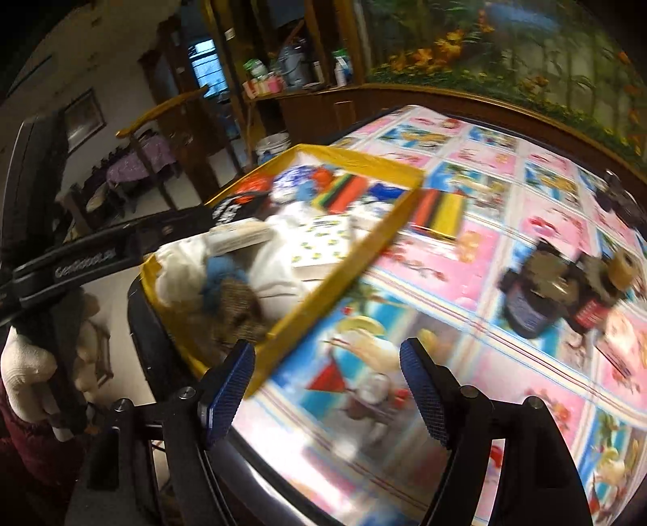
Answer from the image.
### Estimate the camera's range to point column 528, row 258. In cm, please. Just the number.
14.9

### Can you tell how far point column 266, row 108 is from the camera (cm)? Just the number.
167.1

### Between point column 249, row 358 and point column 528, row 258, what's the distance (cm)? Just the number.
20.4

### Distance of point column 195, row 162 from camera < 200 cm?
yep

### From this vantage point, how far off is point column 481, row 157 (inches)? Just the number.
14.0

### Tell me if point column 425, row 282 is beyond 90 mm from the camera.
yep

